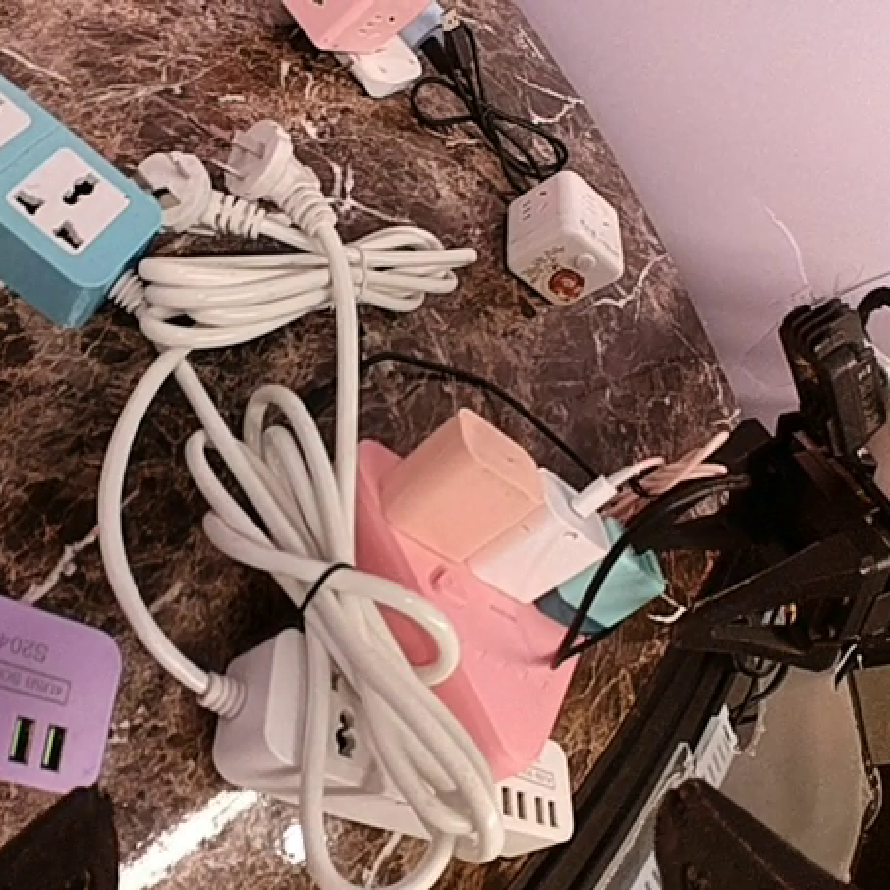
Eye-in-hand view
(1) Would the pink power strip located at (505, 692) lead if the white cube socket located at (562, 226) and the pink power strip got reeled in toward the camera together? Format: JSON
Solution: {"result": "yes"}
(2) Tap the white cube socket on its right side, camera view. Does the white cube socket end up closer or farther, relative to the teal adapter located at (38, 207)? Format: JSON
Solution: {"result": "closer"}
(3) Suppose the teal adapter gets towed away from the pink power strip. Which side of the teal adapter is at the back, left or right? Format: JSON
Solution: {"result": "right"}
